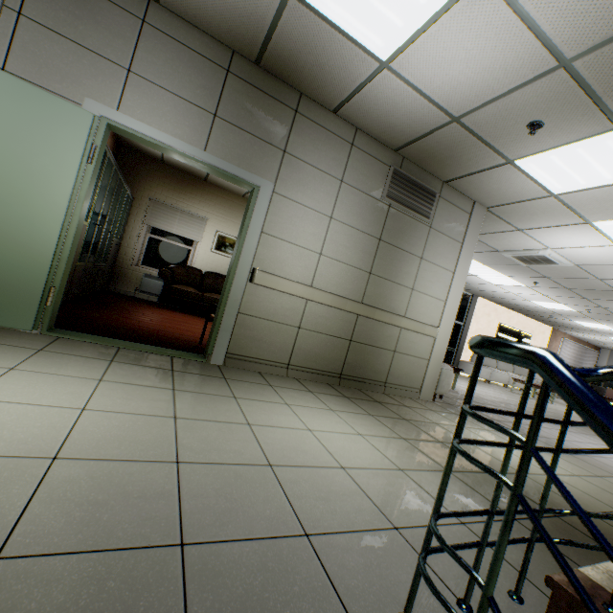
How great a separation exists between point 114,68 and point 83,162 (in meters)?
0.93

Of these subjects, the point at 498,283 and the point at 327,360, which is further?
the point at 498,283

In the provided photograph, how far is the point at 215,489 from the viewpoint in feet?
4.59

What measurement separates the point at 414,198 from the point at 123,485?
4.52 metres

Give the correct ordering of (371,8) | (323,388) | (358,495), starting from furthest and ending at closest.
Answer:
(323,388)
(371,8)
(358,495)

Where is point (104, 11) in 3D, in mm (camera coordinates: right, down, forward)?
(-1819, -2666, 2766)

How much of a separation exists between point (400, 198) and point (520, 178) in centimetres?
150

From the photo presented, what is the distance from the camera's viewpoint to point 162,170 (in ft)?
24.4

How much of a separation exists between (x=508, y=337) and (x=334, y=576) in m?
15.3

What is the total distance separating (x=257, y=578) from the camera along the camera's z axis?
3.36 feet

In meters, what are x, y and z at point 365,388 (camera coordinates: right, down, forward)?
(0.85, 1.19, 4.45)

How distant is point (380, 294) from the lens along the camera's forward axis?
173 inches

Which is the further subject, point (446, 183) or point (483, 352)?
point (446, 183)

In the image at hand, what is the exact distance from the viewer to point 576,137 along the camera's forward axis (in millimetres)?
3061

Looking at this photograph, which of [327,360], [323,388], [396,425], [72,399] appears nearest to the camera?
[72,399]

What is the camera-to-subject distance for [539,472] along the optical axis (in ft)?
9.76

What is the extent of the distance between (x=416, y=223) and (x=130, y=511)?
4513 millimetres

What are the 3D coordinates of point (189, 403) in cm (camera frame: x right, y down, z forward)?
(-86, 71, 225)

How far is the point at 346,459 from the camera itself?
2.08 m

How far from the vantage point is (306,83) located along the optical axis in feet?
11.1

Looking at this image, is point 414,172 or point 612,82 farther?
point 414,172

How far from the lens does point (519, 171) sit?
3.85 meters

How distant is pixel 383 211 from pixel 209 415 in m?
3.43
